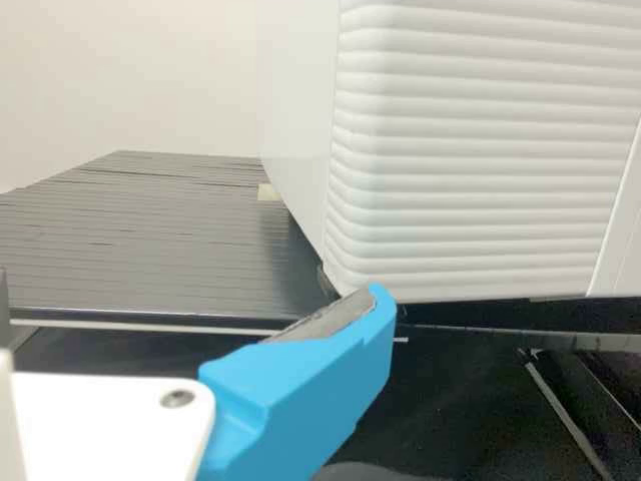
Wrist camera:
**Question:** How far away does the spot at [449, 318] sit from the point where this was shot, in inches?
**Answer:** 11.5 in

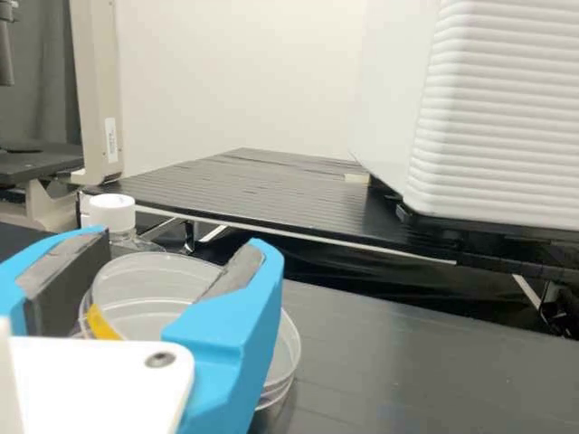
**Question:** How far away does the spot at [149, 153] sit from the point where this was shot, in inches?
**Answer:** 49.7 in

